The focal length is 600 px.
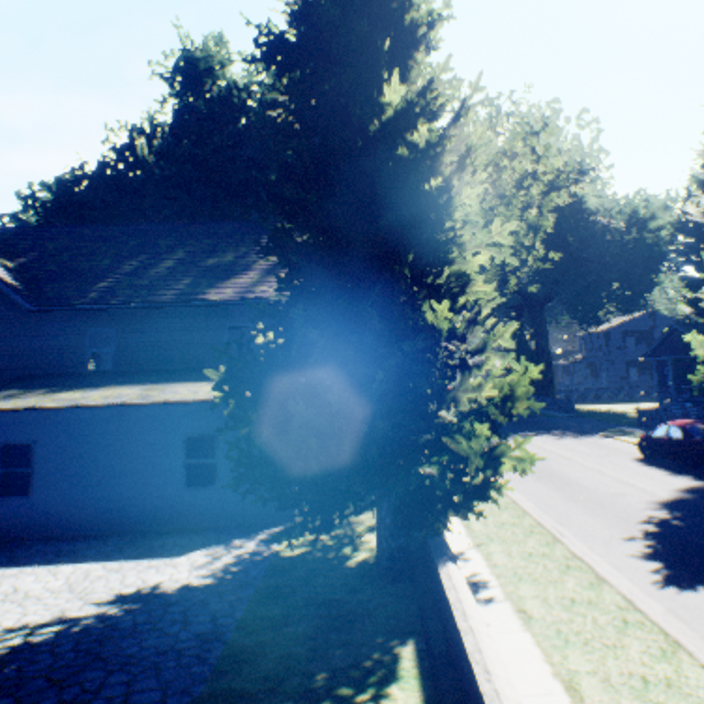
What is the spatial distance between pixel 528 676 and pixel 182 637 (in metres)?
5.44

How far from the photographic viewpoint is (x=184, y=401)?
17862 mm

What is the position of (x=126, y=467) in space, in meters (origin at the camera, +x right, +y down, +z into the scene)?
(-6.17, 3.02, 17.96)

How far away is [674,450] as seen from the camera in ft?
74.5

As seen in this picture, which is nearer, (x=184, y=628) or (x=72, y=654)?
(x=72, y=654)

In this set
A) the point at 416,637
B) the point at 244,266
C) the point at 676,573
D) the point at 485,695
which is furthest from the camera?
the point at 244,266

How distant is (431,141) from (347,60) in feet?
7.99

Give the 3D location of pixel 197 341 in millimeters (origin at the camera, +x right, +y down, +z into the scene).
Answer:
(-5642, -565, 23076)

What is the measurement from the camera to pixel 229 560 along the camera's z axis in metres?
14.4

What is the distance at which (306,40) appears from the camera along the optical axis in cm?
1339

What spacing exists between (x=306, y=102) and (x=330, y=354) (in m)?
5.21

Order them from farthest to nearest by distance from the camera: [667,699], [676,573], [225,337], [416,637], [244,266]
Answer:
[244,266], [225,337], [676,573], [416,637], [667,699]

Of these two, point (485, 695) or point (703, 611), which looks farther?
point (703, 611)

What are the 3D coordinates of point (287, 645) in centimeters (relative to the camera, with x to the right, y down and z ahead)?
(-90, 429, 982)

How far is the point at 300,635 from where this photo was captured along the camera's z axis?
1013 cm

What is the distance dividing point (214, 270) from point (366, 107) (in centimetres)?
1420

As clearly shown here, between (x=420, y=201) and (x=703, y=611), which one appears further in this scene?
(x=420, y=201)

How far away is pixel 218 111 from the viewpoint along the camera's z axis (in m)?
37.4

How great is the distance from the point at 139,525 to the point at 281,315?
839cm

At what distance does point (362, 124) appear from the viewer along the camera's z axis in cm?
1145

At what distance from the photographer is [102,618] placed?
11.5 metres

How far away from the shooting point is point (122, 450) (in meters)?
18.0

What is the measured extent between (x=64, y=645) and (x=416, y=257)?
889 cm
